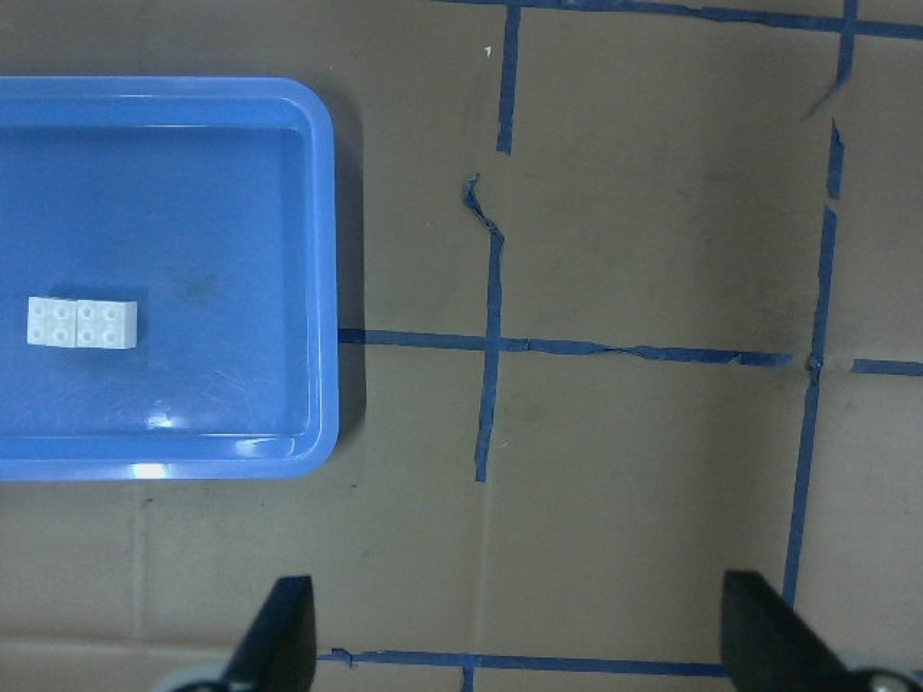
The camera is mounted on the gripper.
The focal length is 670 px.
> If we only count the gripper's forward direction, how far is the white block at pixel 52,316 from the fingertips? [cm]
29.9
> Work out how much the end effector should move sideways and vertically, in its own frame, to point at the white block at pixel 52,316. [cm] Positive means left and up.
(29.2, 4.5)
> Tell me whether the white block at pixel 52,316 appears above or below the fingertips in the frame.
above
